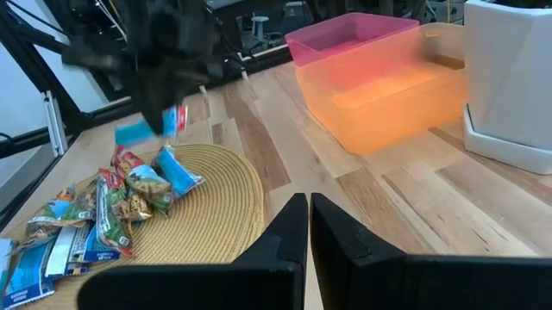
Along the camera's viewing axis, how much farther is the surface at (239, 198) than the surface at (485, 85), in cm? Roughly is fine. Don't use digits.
Seven centimetres.
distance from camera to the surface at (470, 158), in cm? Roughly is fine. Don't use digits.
Twenty-eight centimetres.
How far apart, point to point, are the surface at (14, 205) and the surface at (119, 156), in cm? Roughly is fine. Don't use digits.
Twenty-two centimetres.
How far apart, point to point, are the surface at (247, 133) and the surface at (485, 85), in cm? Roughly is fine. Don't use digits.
Thirty-one centimetres.
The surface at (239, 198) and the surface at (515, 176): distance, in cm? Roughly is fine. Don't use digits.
Twenty-seven centimetres.
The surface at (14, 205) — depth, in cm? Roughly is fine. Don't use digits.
Forty-three centimetres.
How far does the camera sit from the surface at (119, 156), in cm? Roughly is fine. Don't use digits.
Thirty-seven centimetres.
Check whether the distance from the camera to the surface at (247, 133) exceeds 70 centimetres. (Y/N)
N.
